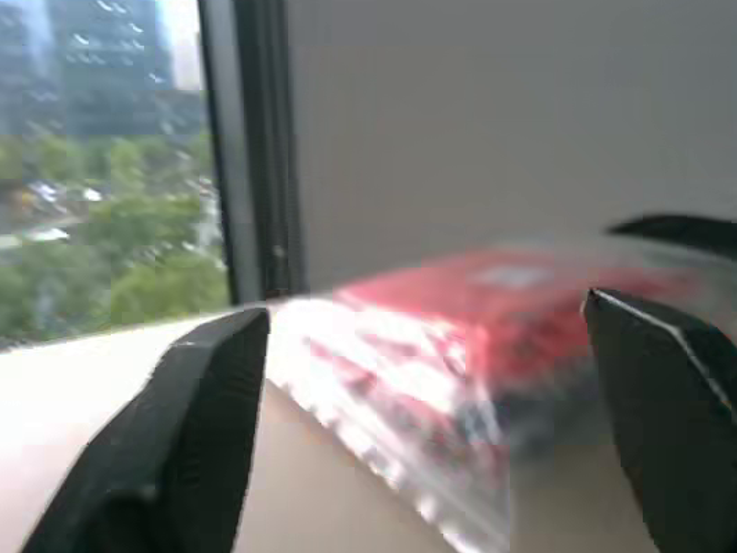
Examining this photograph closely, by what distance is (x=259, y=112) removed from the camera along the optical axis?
835 millimetres

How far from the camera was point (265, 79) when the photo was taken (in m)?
0.820

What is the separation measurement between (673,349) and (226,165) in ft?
2.949

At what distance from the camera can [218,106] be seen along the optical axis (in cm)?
88.0

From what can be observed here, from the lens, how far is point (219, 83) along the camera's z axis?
34.01 inches

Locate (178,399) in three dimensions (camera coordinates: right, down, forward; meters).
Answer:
(-0.023, 0.015, 0.066)

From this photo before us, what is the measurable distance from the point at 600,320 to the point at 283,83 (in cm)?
76.3

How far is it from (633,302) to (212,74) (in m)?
0.891

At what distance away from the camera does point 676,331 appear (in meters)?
0.073

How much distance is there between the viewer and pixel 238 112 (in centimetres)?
85.0

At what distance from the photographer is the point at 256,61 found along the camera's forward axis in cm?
81.7

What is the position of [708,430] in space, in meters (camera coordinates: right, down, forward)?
(0.041, 0.019, 0.065)

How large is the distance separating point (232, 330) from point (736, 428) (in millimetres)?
67

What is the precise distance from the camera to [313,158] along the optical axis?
782mm

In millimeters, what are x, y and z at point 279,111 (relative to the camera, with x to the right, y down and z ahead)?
(-134, -248, 829)

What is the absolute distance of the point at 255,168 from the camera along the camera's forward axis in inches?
33.82
